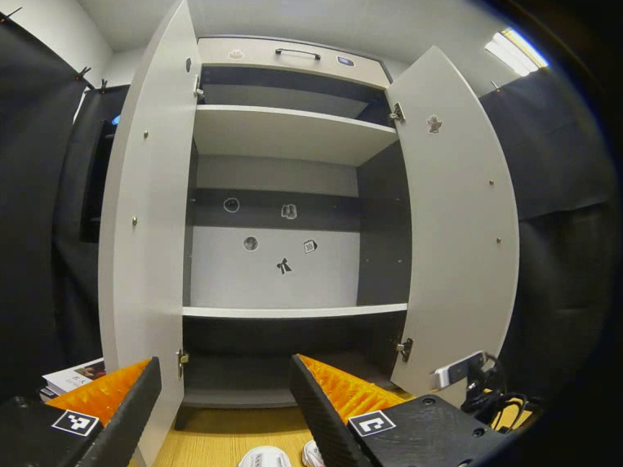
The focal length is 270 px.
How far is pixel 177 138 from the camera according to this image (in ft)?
1.067

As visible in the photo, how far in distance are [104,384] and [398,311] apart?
57.1 centimetres

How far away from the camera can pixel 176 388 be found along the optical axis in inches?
12.08

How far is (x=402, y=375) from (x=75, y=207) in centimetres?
116.8

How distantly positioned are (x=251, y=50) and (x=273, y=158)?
0.361m

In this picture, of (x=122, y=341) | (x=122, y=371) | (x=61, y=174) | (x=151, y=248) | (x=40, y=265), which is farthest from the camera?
(x=61, y=174)

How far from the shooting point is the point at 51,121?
1.680 feet

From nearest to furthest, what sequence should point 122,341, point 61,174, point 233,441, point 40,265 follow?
point 122,341, point 233,441, point 40,265, point 61,174

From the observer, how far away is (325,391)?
0.104 meters

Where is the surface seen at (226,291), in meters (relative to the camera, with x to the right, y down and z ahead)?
(-0.218, 0.172, 0.640)

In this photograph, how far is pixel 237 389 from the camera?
424 millimetres

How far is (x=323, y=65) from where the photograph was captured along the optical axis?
1.815 ft

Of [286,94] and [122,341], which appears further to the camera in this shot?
[286,94]

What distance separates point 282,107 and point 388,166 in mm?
358

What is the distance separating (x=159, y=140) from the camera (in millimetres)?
246

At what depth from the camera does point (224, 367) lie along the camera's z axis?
512mm

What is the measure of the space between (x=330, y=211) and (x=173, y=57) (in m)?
0.587

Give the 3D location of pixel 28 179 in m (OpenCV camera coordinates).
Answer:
(-0.887, -0.237, 0.449)

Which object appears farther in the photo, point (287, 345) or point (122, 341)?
point (287, 345)

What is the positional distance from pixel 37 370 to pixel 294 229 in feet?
3.459

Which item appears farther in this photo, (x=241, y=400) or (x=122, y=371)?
(x=241, y=400)

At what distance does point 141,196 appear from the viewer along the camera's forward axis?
20.5 centimetres

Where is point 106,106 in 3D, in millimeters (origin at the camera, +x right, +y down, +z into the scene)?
(-862, -703, 783)
